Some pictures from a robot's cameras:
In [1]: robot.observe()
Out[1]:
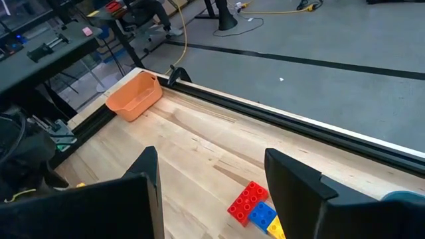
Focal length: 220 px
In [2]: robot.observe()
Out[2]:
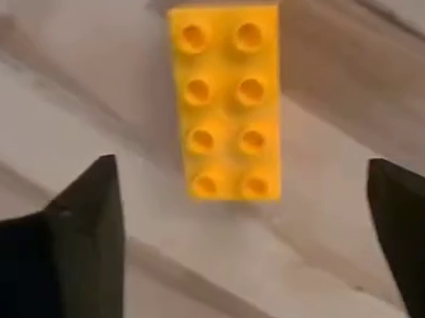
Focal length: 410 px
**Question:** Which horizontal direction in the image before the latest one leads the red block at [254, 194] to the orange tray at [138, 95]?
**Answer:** Left

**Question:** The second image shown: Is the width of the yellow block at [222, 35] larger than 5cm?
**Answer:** No

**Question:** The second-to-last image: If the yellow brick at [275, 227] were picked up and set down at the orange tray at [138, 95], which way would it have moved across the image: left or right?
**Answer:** Left

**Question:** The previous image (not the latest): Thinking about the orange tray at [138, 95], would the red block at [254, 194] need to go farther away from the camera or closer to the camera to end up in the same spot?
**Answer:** Farther

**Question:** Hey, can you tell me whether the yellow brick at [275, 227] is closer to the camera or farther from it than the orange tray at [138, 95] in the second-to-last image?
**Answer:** Closer

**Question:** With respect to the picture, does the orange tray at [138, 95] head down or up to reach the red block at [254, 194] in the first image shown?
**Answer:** Down

